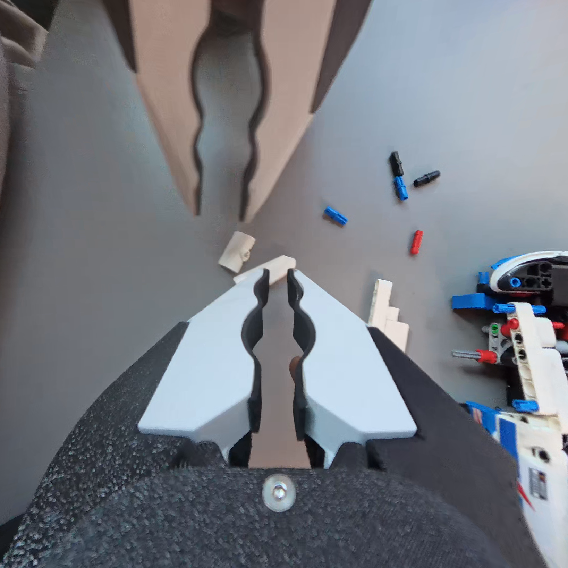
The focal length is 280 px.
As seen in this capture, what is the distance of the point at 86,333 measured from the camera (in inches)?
6.70

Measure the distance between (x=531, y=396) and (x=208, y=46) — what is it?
11.09 inches

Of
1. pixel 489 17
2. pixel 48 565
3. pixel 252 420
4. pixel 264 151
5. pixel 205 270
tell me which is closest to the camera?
pixel 48 565

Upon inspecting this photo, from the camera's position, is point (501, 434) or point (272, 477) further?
point (501, 434)

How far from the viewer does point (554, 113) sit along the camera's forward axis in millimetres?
197

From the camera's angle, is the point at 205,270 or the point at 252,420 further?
the point at 205,270

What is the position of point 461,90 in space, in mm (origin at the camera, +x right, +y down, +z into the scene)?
(119, -129, 197)

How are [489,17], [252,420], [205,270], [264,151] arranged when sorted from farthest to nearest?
1. [489,17]
2. [205,270]
3. [264,151]
4. [252,420]

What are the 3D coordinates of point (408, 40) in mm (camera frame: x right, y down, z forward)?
(84, -165, 201)

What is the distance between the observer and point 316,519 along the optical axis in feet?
0.145

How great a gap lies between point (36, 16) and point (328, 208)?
0.390 m

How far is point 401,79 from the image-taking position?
19.7 centimetres

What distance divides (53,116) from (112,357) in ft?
0.534

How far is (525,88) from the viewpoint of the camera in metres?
0.199

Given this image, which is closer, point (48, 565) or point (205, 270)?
point (48, 565)

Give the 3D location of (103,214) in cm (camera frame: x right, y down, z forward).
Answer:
(-11.6, -4.3, 18.0)

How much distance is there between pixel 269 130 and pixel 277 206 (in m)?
0.061

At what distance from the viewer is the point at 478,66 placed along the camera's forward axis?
0.655 ft

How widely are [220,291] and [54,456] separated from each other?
137 mm

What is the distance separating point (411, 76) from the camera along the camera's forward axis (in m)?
0.198

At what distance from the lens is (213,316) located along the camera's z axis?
98 millimetres

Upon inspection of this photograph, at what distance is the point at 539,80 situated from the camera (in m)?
0.199

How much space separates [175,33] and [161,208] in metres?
0.098
